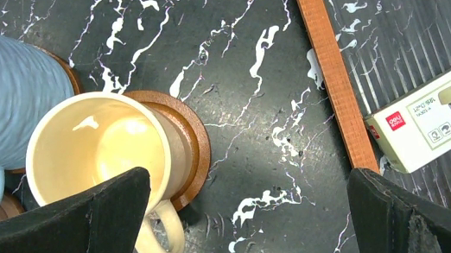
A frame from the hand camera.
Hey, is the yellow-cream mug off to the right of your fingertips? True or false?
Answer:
False
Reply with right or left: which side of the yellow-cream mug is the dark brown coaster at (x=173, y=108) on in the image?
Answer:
Right
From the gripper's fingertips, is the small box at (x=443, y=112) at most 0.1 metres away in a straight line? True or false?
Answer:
False
